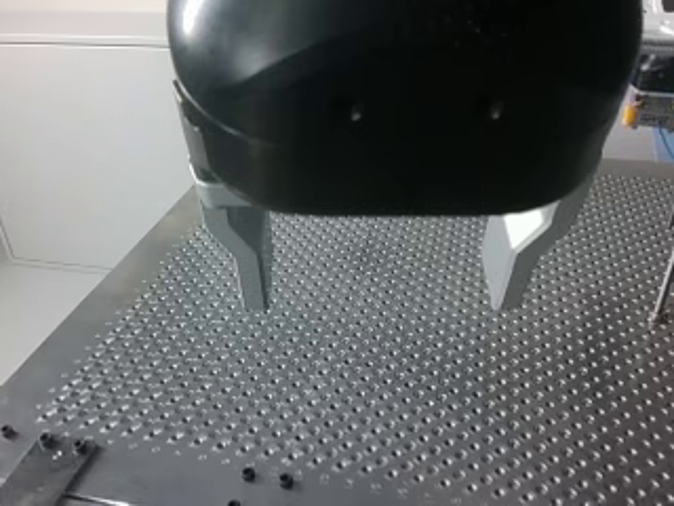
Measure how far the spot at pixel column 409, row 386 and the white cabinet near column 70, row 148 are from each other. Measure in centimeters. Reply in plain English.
About 148.9cm, straight-line.
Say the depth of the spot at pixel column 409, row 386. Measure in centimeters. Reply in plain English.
It's about 56.9cm away.
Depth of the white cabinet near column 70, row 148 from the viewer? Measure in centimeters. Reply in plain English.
Looks like 176.2cm.
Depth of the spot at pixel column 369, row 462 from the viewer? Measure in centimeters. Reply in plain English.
49.6cm from the camera.
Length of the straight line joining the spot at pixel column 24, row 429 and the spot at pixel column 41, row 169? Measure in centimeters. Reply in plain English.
Approximately 146.8cm.
